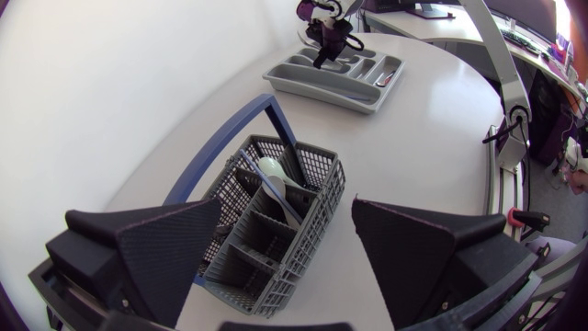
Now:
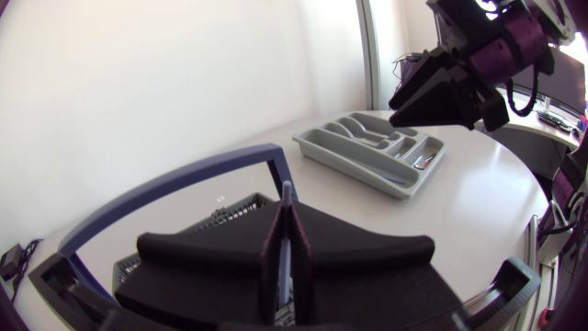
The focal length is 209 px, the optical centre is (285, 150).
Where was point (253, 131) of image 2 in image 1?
[223, 79]
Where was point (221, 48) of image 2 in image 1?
[175, 12]
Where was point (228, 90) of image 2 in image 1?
[191, 49]
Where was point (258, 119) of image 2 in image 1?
[225, 66]
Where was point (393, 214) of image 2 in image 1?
[363, 127]
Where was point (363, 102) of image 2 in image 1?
hidden
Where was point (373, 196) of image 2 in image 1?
[343, 114]
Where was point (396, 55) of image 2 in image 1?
out of view
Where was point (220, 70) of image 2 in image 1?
[180, 33]
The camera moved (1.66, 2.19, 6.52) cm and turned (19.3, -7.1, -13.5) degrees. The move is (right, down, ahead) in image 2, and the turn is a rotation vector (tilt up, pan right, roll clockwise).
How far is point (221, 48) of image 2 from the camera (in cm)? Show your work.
In image 1: (175, 12)
Lens distortion: too large to triangulate
Depth ≈ 63.8 cm
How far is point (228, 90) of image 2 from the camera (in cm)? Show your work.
In image 1: (191, 49)
Lens distortion: too large to triangulate
Depth ≈ 69.8 cm
